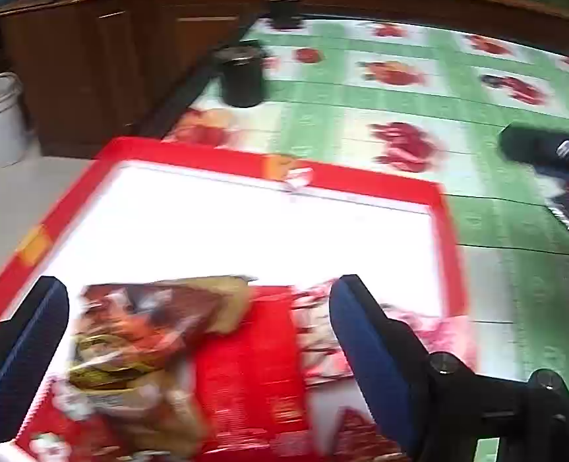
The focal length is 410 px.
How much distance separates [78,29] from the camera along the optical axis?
1.19 meters

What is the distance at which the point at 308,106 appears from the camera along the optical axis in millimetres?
433

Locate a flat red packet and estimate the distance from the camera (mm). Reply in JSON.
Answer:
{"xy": [251, 385], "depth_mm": 180}

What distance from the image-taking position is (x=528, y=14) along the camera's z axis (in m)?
1.10

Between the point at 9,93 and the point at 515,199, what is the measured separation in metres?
1.87

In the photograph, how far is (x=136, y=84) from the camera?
145.3 cm

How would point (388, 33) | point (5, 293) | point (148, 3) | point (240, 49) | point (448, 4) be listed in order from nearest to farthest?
point (5, 293)
point (240, 49)
point (388, 33)
point (448, 4)
point (148, 3)

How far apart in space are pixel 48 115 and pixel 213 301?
1.69 m

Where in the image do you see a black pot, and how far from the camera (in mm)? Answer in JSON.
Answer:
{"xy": [240, 72], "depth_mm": 403}

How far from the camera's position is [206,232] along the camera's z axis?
276 mm

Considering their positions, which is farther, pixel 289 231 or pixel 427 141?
pixel 427 141

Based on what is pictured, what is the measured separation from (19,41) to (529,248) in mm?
1740

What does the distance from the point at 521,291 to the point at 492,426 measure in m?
0.22

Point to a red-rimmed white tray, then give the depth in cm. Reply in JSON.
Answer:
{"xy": [446, 239], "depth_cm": 26.4}

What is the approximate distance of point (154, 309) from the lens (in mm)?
173

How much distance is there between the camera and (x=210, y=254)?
26.2 centimetres

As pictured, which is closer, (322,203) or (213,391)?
(213,391)

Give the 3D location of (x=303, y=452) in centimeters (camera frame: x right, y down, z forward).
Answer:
(1.3, 9.9, 16.3)

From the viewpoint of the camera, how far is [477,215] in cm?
31.0

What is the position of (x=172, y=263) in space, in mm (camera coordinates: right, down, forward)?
(-71, 22, 253)
